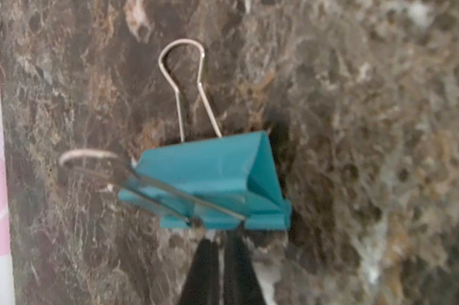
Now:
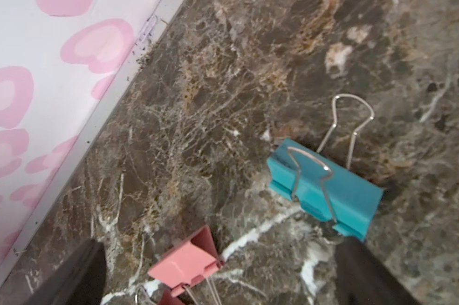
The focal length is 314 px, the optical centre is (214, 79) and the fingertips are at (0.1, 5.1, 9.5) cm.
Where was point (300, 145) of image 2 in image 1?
[162, 148]
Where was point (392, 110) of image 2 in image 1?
[216, 25]
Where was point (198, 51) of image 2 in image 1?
[34, 124]
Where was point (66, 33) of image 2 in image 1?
out of view
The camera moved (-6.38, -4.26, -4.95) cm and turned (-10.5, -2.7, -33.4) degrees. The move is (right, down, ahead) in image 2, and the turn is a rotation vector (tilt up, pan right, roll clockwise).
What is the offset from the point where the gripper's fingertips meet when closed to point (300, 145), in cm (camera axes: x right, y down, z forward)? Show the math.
Match in image 1: (162, 148)
Lens distortion: small
Corrected for the turn = (162, 148) rotated by (10.5, 2.7, 33.4) degrees = (164, 57)
Disparity in x = 164 - 300 = -136 px
Pixels from centre = 164 - 214 = -50 px
Depth = (focal length · move right - pixels from centre · move ahead) / disparity = (314 · (-6.38) - (-50) · (-4.95)) / (-136) = (-2003.32 - 247.5) / (-136) = -2250.82 / (-136) = 16.6 cm
Right of the camera ≈ 4.5 cm
Down from the camera ≈ 3.3 cm
Offset = (right, down, depth) - fingertips = (4.5, 3.3, 16.6) - (0.1, 5.1, 9.5) = (4.4, -1.8, 7.1) cm
Would closing now pinch that exact spot? no
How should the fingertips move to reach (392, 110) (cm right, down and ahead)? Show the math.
Match in image 1: (216, 25)
Lens distortion: small
Corrected for the turn = (216, 25) rotated by (10.5, 2.7, 33.4) degrees = (278, -19)
Disparity in y = -19 - 110 = -129 px
Pixels from centre = -19 - 79 = -98 px
Depth = (focal length · move down - pixels from centre · move ahead) / disparity = (314 · (-4.26) - (-98) · (-4.95)) / (-129) = (-1337.64 - 485.1) / (-129) = -1822.74 / (-129) = 14.1 cm
Right of the camera = (x - centre x) · depth / focal length = (392 - 214) · 14.1 / 314 = 8.0 cm
Down from the camera = (y - centre y) · depth / focal length = (110 - 79) · 14.1 / 314 = 1.4 cm
Offset = (right, down, depth) - fingertips = (8.0, 1.4, 14.1) - (0.1, 5.1, 9.5) = (7.9, -3.7, 4.6) cm
Would closing now pinch that exact spot? no
